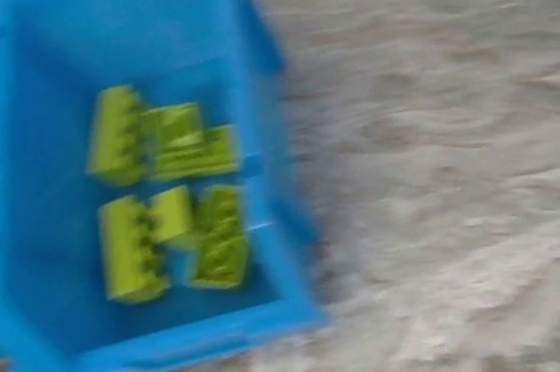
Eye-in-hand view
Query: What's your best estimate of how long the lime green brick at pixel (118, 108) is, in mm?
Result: 71mm
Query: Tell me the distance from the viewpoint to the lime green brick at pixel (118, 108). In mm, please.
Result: 409mm
